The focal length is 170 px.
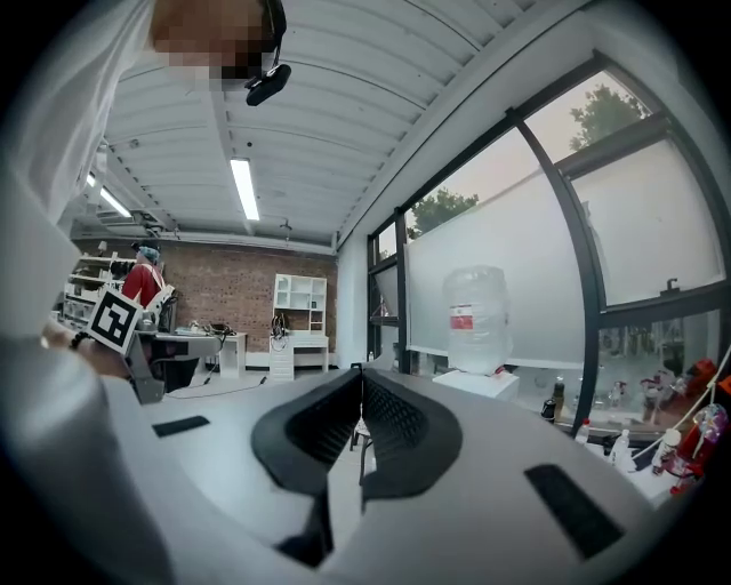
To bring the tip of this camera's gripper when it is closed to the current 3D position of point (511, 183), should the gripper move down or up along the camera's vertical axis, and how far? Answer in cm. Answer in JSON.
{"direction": "up", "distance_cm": 78.9}

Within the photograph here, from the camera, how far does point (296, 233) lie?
135.40 inches

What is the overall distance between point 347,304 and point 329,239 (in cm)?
165.9

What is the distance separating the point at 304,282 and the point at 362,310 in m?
1.35

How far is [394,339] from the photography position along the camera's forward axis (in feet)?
7.75

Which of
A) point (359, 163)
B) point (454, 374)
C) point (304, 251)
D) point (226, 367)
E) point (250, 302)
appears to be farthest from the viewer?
point (304, 251)

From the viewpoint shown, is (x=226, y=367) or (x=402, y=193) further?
(x=226, y=367)

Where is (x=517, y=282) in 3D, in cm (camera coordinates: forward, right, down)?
(89.7, 97.9, -2.0)

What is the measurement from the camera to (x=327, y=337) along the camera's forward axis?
296.8cm

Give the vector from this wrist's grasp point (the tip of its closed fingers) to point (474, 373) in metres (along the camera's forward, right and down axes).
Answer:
(0.501, 0.463, 0.312)

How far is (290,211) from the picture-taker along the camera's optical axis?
2688 millimetres

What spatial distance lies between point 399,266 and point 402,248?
0.24 metres

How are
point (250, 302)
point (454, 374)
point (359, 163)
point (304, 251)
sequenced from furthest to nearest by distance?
point (304, 251), point (250, 302), point (359, 163), point (454, 374)

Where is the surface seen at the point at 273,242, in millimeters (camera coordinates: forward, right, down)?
(3060, -1787, -838)

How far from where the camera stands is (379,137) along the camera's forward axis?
4.743ft

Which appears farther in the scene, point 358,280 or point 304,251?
point 304,251

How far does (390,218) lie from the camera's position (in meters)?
2.47

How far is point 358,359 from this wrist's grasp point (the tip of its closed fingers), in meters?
2.75

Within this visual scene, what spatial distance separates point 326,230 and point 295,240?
0.78m

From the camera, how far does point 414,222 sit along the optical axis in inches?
78.90

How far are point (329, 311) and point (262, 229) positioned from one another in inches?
88.31

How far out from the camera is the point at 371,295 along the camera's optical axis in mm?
2829

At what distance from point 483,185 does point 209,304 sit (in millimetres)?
4420

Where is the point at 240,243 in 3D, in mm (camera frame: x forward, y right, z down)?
(2921, -2476, -831)

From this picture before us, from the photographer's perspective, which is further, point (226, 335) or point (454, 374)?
point (226, 335)

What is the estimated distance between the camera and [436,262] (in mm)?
1621

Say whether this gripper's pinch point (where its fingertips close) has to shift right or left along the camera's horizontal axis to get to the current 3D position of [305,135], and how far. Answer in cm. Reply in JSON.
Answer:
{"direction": "left", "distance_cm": 60.4}
